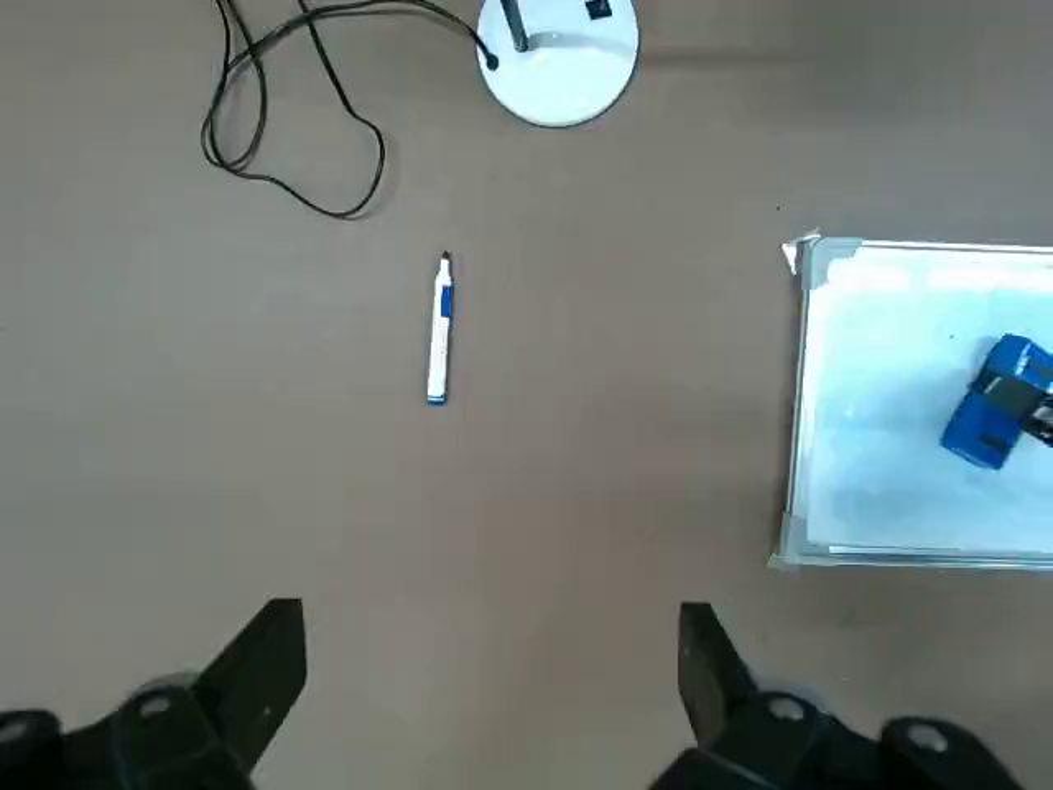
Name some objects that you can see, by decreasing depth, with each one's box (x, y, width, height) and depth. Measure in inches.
- white blue marker: [426, 252, 26, 153]; 22.7 in
- small whiteboard: [775, 237, 278, 331]; 22.5 in
- black cable: [201, 0, 298, 219]; 21.8 in
- white round base: [479, 0, 161, 127]; 21.5 in

